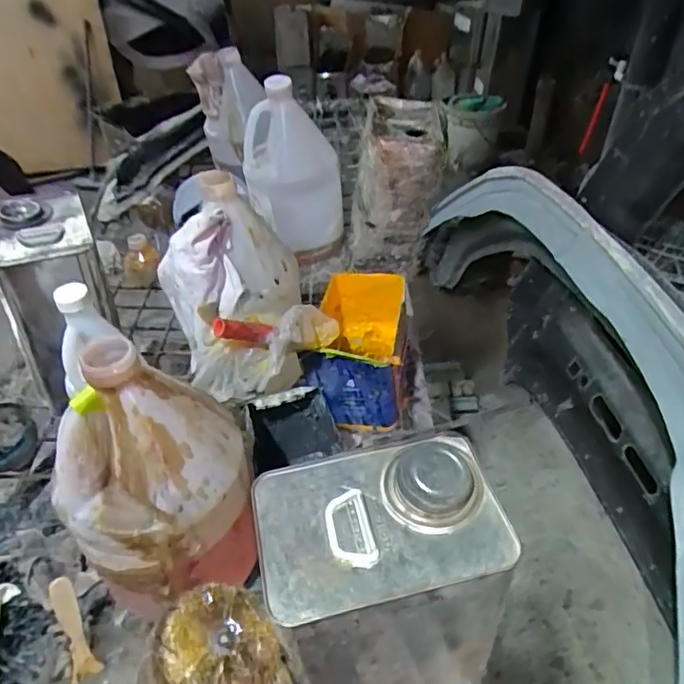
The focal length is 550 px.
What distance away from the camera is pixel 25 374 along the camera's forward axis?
1842mm

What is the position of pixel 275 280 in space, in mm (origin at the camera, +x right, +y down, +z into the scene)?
(-78, -72, 644)

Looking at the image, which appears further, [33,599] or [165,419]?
[33,599]

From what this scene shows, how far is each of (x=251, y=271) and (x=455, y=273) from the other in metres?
1.756

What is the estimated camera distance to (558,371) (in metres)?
1.652

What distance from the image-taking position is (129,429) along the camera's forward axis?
1.294 ft

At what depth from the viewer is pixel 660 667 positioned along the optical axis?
1165 millimetres

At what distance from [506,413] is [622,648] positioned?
0.724 meters

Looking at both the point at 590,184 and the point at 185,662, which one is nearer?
the point at 185,662

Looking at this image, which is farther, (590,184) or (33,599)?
(590,184)

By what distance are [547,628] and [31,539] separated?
1.114m

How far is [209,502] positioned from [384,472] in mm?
149

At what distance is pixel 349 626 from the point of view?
32.0 centimetres

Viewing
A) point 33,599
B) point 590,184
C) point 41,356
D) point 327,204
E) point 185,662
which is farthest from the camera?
point 41,356

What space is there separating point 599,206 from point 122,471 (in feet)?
5.018

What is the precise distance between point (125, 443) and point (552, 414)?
144.6cm

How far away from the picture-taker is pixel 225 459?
0.448m

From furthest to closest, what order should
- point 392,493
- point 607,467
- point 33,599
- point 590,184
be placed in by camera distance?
point 590,184 → point 607,467 → point 33,599 → point 392,493

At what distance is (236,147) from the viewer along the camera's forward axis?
3.212 feet

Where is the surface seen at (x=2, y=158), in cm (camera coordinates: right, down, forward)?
(-131.6, -71.3, 213.2)

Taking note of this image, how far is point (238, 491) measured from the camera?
0.457 metres

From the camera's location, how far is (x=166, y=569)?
44.7cm

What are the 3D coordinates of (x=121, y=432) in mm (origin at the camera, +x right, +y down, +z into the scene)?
(-161, 66, 401)
